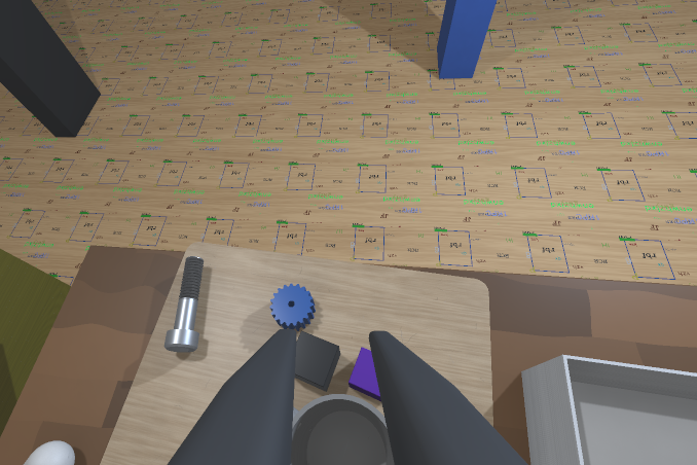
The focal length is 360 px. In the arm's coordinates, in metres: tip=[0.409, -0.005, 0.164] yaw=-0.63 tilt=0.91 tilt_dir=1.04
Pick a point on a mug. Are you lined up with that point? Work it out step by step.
Mug: pixel (340, 437)
Going straight down, the gripper lands at: (347, 396)
Error right in the picture ~ -0.007 m
Error up in the picture ~ -0.031 m
Picture right, in the arm's axes = (cos(yaw), sin(yaw)) = (cos(-0.63), sin(-0.63)) = (0.808, -0.589)
Picture up, in the arm's axes = (-sin(yaw), cos(yaw)) = (0.589, 0.808)
Move = error right * picture right + error up * picture up = -0.007 * (0.808, -0.589) + (-0.031) * (0.589, 0.808) = (-0.024, -0.021) m
Target = tip + move = (0.409, -0.005) + (-0.024, -0.021) = (0.385, -0.026) m
Length of the move = sqrt((-0.024)**2 + (-0.021)**2) = 0.032 m
Lined up (within 0.02 m)? 0.032 >= 0.02, so no
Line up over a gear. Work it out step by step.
Gear: pixel (290, 300)
Going straight down, the gripper lands at: (347, 396)
Error right in the picture ~ -0.051 m
Error up in the picture ~ 0.084 m
Picture right, in the arm's axes = (cos(yaw), sin(yaw)) = (cos(-0.63), sin(-0.63)) = (0.808, -0.589)
Picture up, in the arm's axes = (-sin(yaw), cos(yaw)) = (0.589, 0.808)
Move = error right * picture right + error up * picture up = -0.051 * (0.808, -0.589) + 0.084 * (0.589, 0.808) = (0.008, 0.098) m
Target = tip + move = (0.409, -0.005) + (0.008, 0.098) = (0.417, 0.093) m
Length of the move = sqrt(0.008**2 + 0.098**2) = 0.098 m
Lined up before moving (within 0.02 m)? 0.098 >= 0.02, so no
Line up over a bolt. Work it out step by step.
Bolt: pixel (186, 310)
Going straight down, the gripper lands at: (347, 396)
Error right in the picture ~ -0.155 m
Error up in the picture ~ 0.076 m
Picture right, in the arm's axes = (cos(yaw), sin(yaw)) = (cos(-0.63), sin(-0.63)) = (0.808, -0.589)
Picture up, in the arm's axes = (-sin(yaw), cos(yaw)) = (0.589, 0.808)
Move = error right * picture right + error up * picture up = -0.155 * (0.808, -0.589) + 0.076 * (0.589, 0.808) = (-0.080, 0.153) m
Target = tip + move = (0.409, -0.005) + (-0.080, 0.153) = (0.329, 0.148) m
Length of the move = sqrt((-0.080)**2 + 0.153**2) = 0.173 m
Lined up before moving (within 0.02 m)? 0.173 >= 0.02, so no
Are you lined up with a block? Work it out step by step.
Block: pixel (365, 376)
Going straight down, the gripper lands at: (347, 396)
Error right in the picture ~ 0.016 m
Error up in the picture ~ 0.013 m
Picture right, in the arm's axes = (cos(yaw), sin(yaw)) = (cos(-0.63), sin(-0.63)) = (0.808, -0.589)
Picture up, in the arm's axes = (-sin(yaw), cos(yaw)) = (0.589, 0.808)
Move = error right * picture right + error up * picture up = 0.016 * (0.808, -0.589) + 0.013 * (0.589, 0.808) = (0.021, 0.001) m
Target = tip + move = (0.409, -0.005) + (0.021, 0.001) = (0.430, -0.004) m
Length of the move = sqrt(0.021**2 + 0.001**2) = 0.021 m
Lined up (within 0.02 m)? 0.021 >= 0.02, so no
